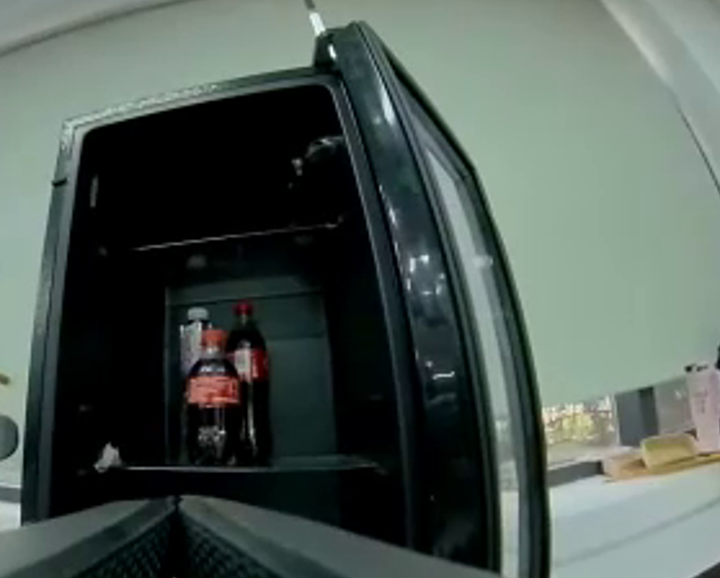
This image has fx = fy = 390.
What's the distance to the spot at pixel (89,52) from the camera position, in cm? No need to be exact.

135cm.

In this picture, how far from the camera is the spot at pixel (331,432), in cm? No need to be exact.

61cm.

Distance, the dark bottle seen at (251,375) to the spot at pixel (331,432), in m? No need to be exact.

0.16m.

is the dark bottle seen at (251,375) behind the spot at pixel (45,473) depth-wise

Yes.

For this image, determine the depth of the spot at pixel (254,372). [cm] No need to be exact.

56cm.

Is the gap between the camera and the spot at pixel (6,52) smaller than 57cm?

No.

